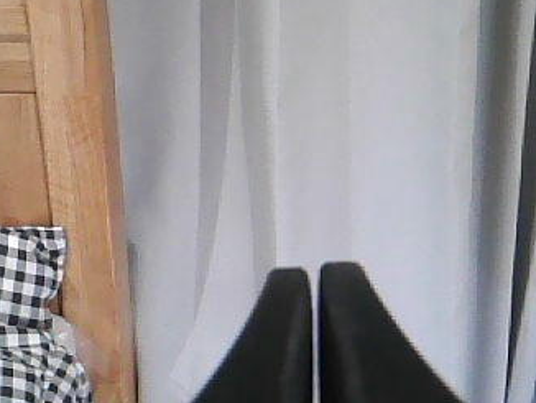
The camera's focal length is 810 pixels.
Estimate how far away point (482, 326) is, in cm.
107.2
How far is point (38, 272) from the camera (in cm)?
83.0
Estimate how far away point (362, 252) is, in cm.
94.3
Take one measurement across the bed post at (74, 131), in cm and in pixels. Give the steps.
Real span: about 7.1 cm
Edges: (43, 134), (115, 128)
Span in pixels = sqrt((115 - 43)^2 + (134 - 128)^2) = 72 px
